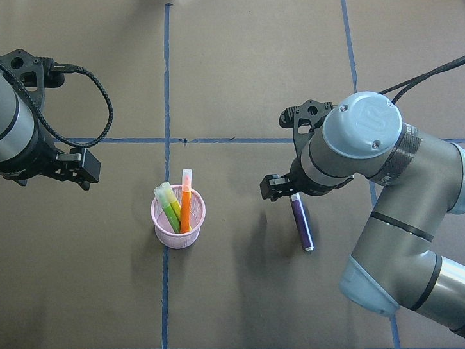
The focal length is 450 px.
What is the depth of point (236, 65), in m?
0.967
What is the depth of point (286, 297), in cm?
79.0
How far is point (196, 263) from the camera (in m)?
0.814
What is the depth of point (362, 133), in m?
0.498
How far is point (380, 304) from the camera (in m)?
0.528
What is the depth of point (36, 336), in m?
0.763
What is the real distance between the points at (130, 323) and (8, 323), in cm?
20.9
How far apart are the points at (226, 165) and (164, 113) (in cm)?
17.0
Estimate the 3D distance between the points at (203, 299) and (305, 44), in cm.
59.8
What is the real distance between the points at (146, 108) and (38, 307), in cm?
44.0
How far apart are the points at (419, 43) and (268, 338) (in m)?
0.722
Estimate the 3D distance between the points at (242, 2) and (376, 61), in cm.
32.4
